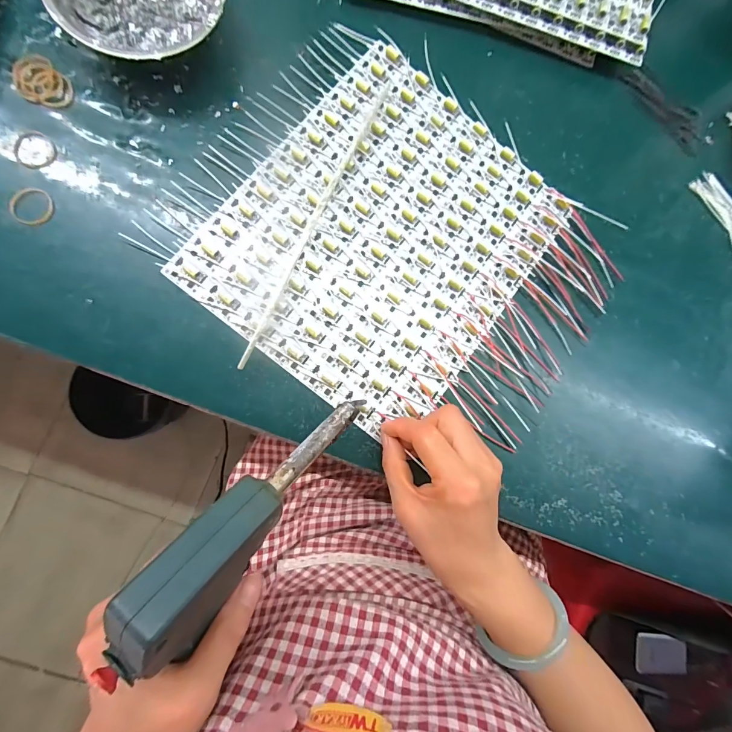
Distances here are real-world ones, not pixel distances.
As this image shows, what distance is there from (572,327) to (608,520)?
0.18 metres

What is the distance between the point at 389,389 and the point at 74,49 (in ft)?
1.24

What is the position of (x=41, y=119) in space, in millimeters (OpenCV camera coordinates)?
(-257, -196, 291)

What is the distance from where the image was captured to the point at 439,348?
319 millimetres

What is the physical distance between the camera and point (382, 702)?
202 mm

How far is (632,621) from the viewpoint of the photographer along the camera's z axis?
1.814ft

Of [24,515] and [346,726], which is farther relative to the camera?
[24,515]

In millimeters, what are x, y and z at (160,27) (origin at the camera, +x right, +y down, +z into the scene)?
(-170, -281, 304)

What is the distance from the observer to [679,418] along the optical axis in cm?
34.8

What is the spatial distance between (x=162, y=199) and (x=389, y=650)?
36.4 cm

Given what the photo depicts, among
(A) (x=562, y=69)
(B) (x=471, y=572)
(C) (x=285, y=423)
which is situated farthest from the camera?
(A) (x=562, y=69)

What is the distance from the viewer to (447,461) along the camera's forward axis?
0.773 feet

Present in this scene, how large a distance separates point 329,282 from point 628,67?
381mm

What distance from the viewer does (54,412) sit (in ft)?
3.12

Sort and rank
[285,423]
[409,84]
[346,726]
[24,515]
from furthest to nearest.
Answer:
[24,515] > [409,84] > [285,423] > [346,726]

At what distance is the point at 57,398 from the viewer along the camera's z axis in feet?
3.12

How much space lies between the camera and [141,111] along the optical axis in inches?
11.91

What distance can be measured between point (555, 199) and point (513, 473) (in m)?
0.26

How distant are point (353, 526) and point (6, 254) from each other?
360mm

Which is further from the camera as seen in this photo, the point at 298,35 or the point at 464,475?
the point at 298,35

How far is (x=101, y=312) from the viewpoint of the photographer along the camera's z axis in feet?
0.93

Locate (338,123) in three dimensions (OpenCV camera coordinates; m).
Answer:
(-0.024, -0.213, 0.322)
